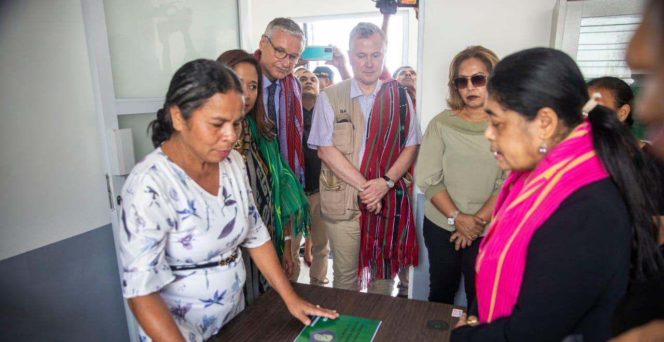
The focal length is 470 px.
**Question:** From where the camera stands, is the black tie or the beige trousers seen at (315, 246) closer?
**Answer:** the black tie

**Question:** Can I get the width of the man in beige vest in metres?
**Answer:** 0.41 m

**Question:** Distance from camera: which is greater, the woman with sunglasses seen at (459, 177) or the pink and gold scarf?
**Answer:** the woman with sunglasses

